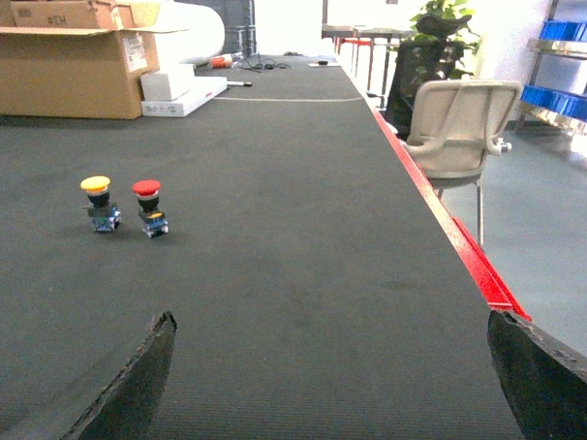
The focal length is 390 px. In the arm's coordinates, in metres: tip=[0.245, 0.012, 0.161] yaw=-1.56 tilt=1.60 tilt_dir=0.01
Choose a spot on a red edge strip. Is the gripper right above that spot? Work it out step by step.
Red edge strip: at (499, 298)
Spot straight below the gripper: below the image
Error right in the image ~ 0.237 m
Error up in the image ~ 0.304 m
Image right, in the arm's axes = (cos(yaw), sin(yaw)) = (cos(-1.56), sin(-1.56)) = (0.011, -1.000)
Image up, in the arm's axes = (-sin(yaw), cos(yaw)) = (1.000, 0.011)
Move = error right * image right + error up * image up = 0.237 * (0.011, -1.000) + 0.304 * (1.000, 0.011) = (0.307, -0.234) m
Goal = tip + move = (0.245, 0.012) + (0.307, -0.234) = (0.552, -0.222) m
Distance to move = sqrt(0.307**2 + (-0.234)**2) = 0.386 m
Lined up (within 0.02 m)? 0.386 >= 0.02, so no
